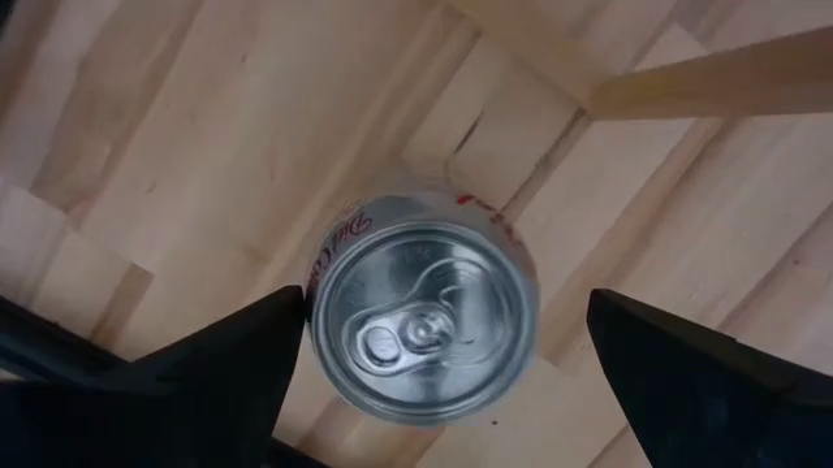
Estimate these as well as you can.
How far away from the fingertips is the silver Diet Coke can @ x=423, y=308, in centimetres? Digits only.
2
